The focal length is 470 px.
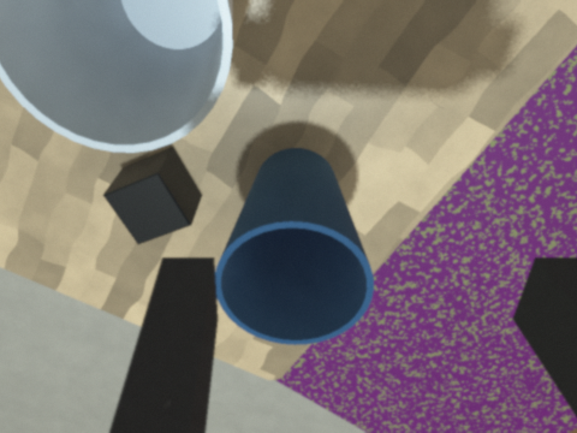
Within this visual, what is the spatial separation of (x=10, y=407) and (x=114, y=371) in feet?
1.641

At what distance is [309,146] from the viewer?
0.277m

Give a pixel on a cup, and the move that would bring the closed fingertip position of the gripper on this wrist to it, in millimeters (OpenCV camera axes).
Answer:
(295, 264), offset (-17, 8, 145)

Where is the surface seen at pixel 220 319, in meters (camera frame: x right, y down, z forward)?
(-0.051, 0.077, 0.352)

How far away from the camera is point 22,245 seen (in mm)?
321

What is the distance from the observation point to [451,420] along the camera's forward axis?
406 mm

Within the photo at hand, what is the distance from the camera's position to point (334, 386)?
1.274 feet

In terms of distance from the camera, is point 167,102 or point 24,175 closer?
point 167,102

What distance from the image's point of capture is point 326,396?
39.5 cm

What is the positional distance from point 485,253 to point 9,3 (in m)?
0.289

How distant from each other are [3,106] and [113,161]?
6.9 cm

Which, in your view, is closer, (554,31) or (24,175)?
(554,31)

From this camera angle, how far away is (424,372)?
1.233 feet

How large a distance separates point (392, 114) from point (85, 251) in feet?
0.726

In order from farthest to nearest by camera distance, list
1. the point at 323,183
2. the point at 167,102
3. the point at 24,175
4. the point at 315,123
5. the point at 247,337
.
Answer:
the point at 247,337 > the point at 24,175 > the point at 315,123 > the point at 323,183 > the point at 167,102

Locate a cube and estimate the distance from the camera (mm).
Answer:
(154,196), 255 mm

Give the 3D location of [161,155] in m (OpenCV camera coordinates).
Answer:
(-0.074, -0.035, 0.271)

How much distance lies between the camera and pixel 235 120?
27.0 centimetres

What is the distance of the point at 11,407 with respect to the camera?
5.677 feet
